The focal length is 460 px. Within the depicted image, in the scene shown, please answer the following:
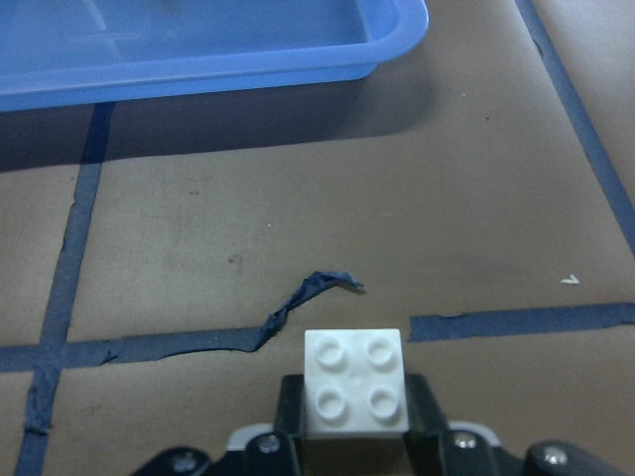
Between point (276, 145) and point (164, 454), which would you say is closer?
point (164, 454)

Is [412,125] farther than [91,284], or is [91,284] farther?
[412,125]

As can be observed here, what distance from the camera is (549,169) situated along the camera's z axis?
21.6cm

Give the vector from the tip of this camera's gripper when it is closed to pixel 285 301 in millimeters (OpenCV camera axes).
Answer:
(-25, -32, 22)

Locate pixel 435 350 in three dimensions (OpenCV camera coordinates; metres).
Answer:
(0.043, 0.042, 0.173)

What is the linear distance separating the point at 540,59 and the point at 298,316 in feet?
0.649

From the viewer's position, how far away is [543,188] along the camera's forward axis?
210mm

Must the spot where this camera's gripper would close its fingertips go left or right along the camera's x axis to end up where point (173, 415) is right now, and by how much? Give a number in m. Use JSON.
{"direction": "left", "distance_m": 0.063}

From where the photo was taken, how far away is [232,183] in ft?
0.692

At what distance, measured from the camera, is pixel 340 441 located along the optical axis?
0.156 metres

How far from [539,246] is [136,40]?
0.237m

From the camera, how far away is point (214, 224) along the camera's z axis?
200 millimetres

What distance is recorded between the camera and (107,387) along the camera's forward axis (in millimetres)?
166

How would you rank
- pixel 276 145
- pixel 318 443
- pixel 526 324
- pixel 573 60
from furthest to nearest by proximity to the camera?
pixel 573 60 > pixel 276 145 > pixel 526 324 > pixel 318 443

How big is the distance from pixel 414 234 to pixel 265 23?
159 millimetres

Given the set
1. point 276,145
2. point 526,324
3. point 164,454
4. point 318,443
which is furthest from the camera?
point 276,145

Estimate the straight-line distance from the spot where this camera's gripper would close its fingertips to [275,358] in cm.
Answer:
3.3

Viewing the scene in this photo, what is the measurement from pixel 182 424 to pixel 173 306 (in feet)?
0.146

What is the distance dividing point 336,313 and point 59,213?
13.0 centimetres

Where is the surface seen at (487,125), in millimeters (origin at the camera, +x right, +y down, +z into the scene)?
(83, -56, 229)

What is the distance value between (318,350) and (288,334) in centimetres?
3.1

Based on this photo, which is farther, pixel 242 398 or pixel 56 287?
pixel 56 287

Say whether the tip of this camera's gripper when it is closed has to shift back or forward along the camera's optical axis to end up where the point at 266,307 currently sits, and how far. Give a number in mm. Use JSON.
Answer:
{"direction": "forward", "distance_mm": 21}

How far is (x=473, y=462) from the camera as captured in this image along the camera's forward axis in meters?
0.105

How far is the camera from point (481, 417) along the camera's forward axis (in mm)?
161

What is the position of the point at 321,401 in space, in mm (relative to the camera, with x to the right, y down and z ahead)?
(1, 50, 141)

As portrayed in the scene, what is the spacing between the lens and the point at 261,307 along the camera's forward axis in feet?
0.595
